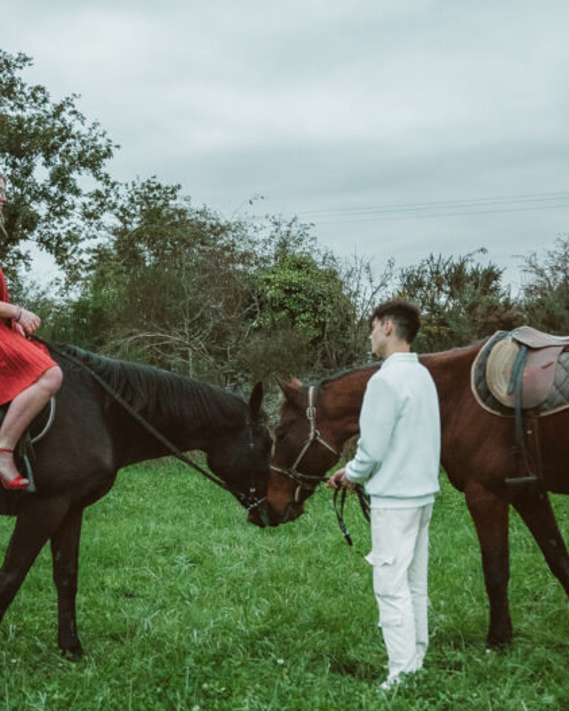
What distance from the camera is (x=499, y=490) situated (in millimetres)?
5340

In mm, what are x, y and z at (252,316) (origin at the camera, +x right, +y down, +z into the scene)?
(-597, -734, 16297)

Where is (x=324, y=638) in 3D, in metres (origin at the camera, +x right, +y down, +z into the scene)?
(0.25, 1.76, 5.43)

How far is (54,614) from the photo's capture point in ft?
20.7

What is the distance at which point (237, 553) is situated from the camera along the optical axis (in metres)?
8.05

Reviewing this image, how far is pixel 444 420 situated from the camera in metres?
5.57

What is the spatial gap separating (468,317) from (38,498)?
10.3 metres

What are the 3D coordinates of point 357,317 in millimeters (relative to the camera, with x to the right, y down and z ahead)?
(1298, -667, 15346)

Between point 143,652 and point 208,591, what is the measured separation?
1428 millimetres

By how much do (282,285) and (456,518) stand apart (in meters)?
7.41

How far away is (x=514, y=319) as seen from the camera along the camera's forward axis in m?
12.5

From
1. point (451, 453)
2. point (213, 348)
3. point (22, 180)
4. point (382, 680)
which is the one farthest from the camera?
point (22, 180)

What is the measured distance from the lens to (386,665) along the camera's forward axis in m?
4.89

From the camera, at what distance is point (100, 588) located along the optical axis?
23.1ft

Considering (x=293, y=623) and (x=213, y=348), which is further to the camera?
(x=213, y=348)

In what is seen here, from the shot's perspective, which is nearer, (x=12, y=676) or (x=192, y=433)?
(x=12, y=676)

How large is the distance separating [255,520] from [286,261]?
10692mm

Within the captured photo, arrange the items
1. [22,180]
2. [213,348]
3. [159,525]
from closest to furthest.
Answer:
[159,525]
[213,348]
[22,180]

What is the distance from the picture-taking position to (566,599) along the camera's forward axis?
20.5 ft

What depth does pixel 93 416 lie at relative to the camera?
5.57m

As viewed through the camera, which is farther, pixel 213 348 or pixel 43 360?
pixel 213 348

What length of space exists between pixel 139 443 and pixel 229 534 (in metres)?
3.26

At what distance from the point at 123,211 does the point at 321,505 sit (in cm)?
2027
